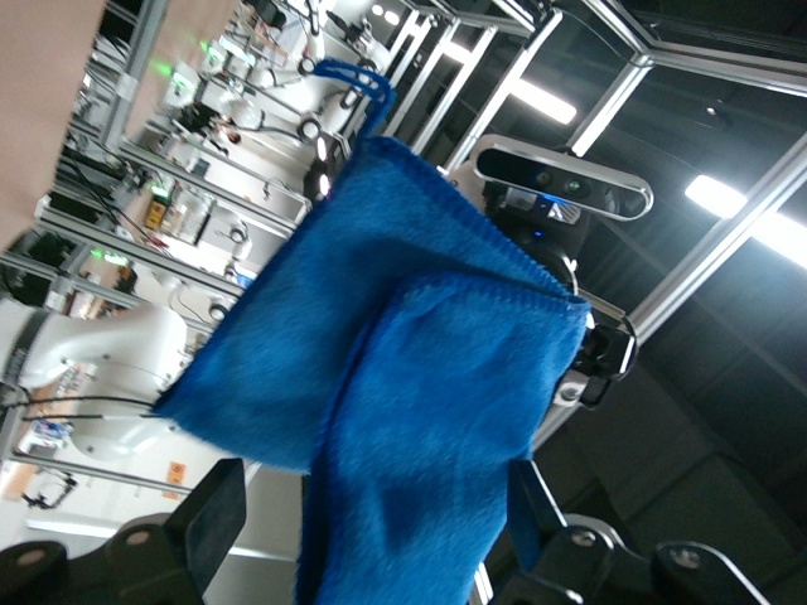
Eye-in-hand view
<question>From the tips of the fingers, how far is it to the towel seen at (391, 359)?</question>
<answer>5.1 cm</answer>
